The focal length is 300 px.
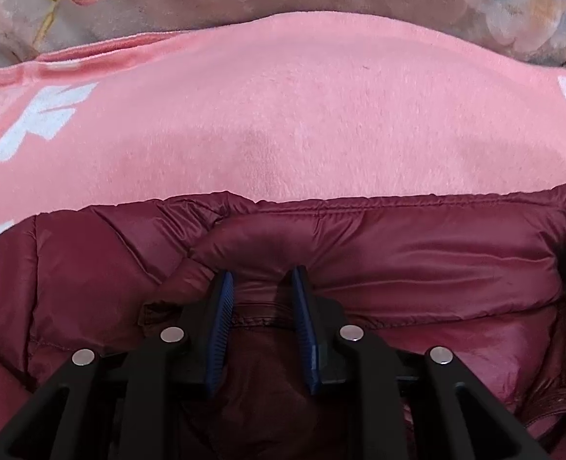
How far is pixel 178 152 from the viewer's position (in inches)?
5.84

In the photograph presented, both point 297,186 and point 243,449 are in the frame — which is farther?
point 297,186

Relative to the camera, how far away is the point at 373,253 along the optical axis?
0.110 meters

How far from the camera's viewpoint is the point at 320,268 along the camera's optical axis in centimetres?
11.4

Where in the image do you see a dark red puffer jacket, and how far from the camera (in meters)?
(408, 254), 0.107 meters

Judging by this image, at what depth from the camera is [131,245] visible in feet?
0.368

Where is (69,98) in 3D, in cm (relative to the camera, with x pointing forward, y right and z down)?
(18.9, -18.1, -10.8)

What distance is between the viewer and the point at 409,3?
19.1cm

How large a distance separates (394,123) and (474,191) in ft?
0.184

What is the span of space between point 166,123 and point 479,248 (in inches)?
6.85

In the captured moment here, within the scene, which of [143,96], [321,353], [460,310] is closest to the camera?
[321,353]

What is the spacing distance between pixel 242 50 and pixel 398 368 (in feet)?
0.691

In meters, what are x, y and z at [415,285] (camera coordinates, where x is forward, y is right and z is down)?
(0.103, 0.049, 0.021)

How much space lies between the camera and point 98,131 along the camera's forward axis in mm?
164

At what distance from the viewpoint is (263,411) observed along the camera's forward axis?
8.9cm

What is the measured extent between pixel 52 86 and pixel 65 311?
242 millimetres

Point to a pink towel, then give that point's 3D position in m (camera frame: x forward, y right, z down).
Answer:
[262, 118], at (0.152, -0.011, -0.059)

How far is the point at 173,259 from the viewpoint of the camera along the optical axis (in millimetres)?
116

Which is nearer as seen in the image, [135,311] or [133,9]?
[135,311]
